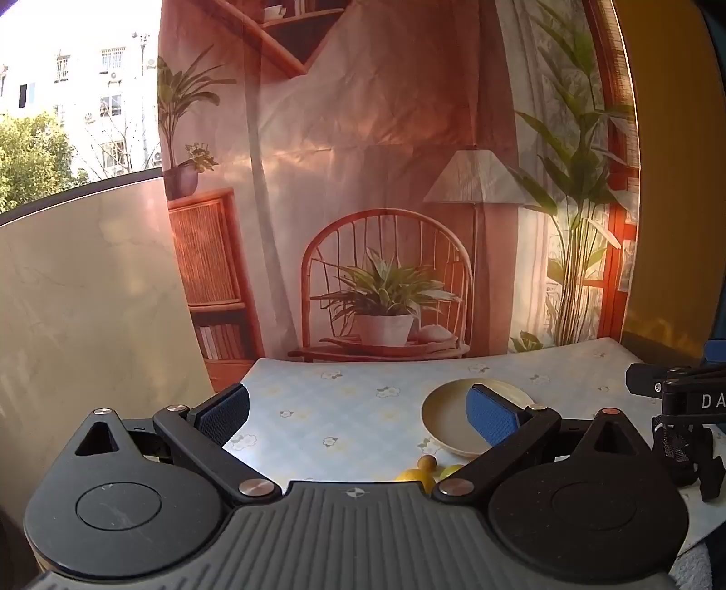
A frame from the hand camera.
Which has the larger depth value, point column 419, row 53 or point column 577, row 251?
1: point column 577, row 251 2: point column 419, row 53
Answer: 1
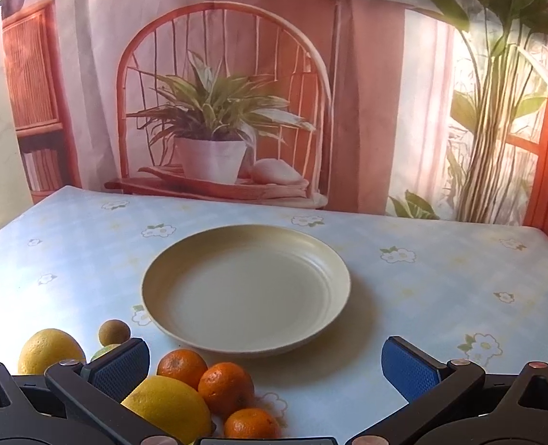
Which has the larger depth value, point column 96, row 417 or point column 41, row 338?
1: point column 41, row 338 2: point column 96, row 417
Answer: 1
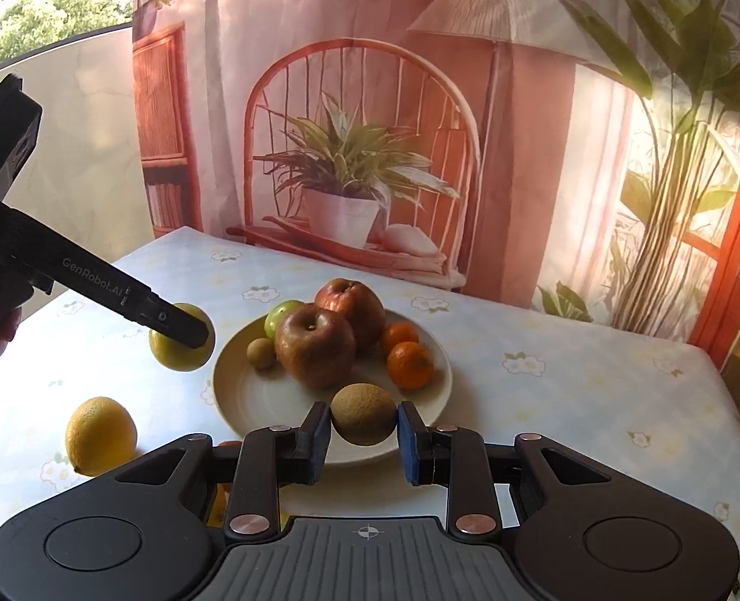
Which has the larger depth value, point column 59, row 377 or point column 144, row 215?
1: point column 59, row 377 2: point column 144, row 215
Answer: 2
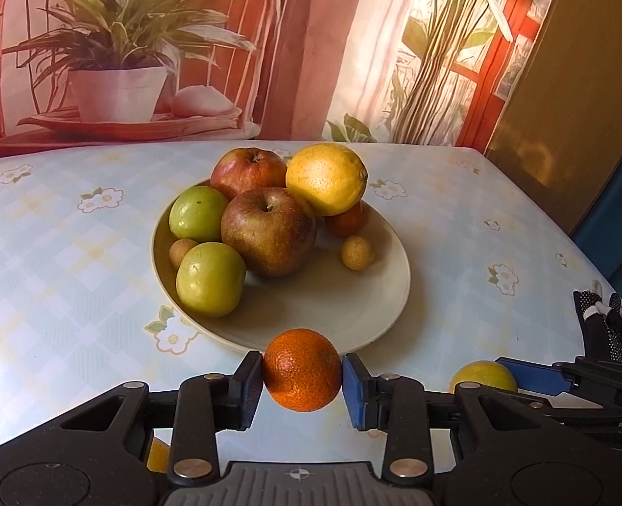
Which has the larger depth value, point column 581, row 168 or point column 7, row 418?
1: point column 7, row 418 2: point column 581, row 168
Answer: 2
